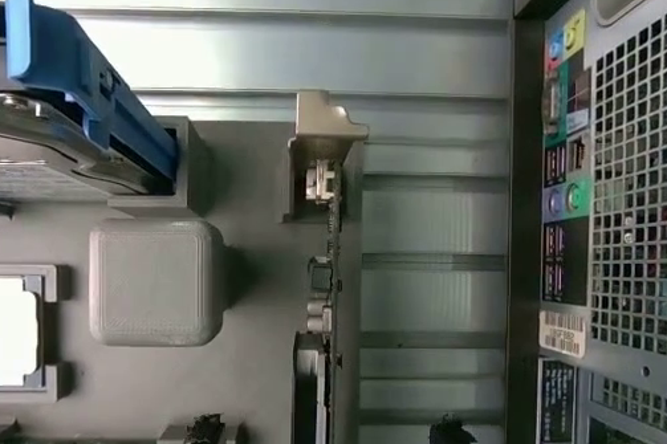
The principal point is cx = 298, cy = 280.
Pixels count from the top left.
Determine the vector, in m, from the camera's origin to the gpu, with components along x right, y down, z forward.
0.005, 0.049, 0.183
Tell me the x, y and z of the silver end bracket as seen from the camera, in m, with x right, y down, z forward.
0.008, -0.038, 0.143
I need the 3D location of the blue handle in the camera's coordinate frame (x right, y down, z forward). What is it in m?
-0.046, -0.042, 0.114
